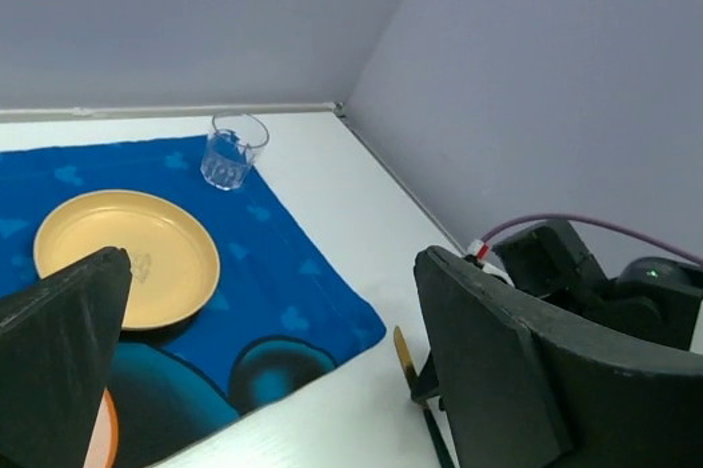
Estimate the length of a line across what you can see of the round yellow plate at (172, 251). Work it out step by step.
Real size ≈ 19.7 cm
Opposite edges: (56, 208), (205, 301)
Size in pixels = sqrt((205 - 56)^2 + (301 - 208)^2) = 176 px
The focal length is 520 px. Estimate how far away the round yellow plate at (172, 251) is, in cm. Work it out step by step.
Depth = focal length * real size / size in pixels = 520 * 19.7 / 176 = 58.2 cm
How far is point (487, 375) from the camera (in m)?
0.098
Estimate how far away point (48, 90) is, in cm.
72.5
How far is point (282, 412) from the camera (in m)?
0.534
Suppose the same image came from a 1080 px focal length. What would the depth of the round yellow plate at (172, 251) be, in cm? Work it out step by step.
Depth = focal length * real size / size in pixels = 1080 * 19.7 / 176 = 120.9 cm
